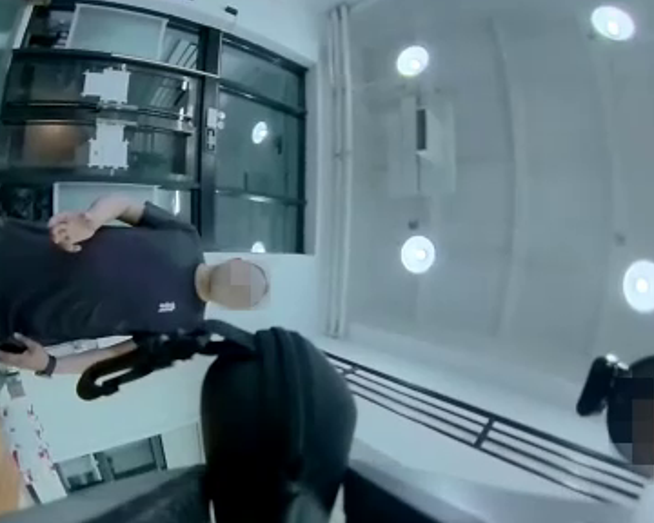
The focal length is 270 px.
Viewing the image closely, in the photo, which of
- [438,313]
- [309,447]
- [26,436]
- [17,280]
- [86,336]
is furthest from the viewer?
[438,313]

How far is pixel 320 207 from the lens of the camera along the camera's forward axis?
4.13 metres

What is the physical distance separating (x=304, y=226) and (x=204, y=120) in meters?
2.06

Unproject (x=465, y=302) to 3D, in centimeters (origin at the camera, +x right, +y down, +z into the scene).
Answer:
(180.3, 46.0, 347.0)

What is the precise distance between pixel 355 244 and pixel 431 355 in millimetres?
1974

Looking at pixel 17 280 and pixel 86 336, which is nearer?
pixel 17 280

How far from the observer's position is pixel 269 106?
3.83m

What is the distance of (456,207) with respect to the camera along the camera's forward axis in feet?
11.94

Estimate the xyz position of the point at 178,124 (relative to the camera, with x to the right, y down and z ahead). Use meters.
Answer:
(-1.652, -1.729, 2.929)

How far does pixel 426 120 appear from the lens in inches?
138.15

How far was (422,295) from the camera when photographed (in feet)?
12.59

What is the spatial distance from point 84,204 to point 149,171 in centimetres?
81.8

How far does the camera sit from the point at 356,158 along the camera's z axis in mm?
4142

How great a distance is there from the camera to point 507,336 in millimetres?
3088

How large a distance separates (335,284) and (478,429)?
9.335 ft

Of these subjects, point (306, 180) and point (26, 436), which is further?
point (306, 180)

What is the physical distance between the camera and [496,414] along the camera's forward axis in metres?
1.88

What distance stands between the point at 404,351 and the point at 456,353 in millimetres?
705

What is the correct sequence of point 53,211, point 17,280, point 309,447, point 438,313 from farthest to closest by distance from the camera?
1. point 438,313
2. point 53,211
3. point 17,280
4. point 309,447

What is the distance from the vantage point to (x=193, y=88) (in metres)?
3.02

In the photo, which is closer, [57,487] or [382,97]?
[57,487]

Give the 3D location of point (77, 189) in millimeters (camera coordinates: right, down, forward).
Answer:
(-2543, -936, 2211)

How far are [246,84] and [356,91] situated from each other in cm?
164.0
